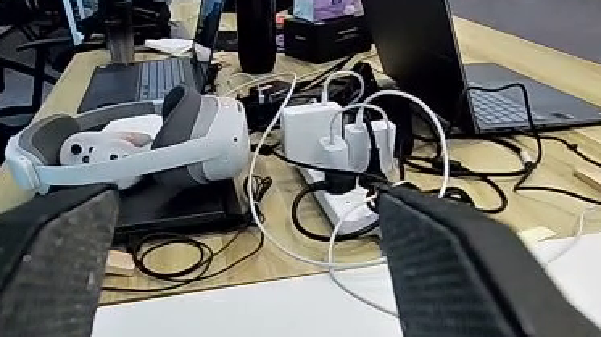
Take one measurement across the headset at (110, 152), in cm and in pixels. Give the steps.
Real span ≈ 29.4 cm
Opposite edges: (11, 174), (246, 124)
Span in the image = √((246 − 11)² + (174 − 124)²) = 240 px
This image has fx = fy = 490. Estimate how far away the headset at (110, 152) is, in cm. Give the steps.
Distance = focal length × real span / span in the image = 490 × 29.4 / 240 = 60.0 cm
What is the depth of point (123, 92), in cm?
109.5
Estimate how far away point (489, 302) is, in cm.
6.0
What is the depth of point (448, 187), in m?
0.638
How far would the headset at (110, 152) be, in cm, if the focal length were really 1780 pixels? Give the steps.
Distance = focal length × real span / span in the image = 1780 × 29.4 / 240 = 218.1 cm
